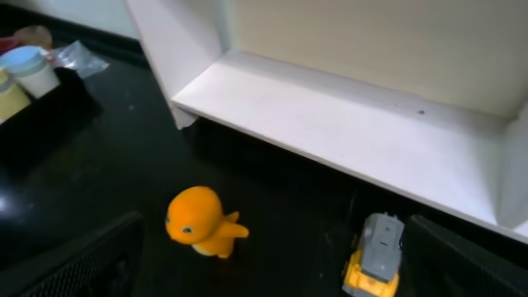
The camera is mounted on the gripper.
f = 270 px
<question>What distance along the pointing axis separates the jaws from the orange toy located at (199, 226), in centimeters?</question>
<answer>15.6 centimeters</answer>
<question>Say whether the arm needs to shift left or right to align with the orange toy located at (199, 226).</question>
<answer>left</answer>
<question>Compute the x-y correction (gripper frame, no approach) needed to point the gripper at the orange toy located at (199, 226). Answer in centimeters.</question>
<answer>7.7 centimeters left, then 13.9 centimeters down</answer>
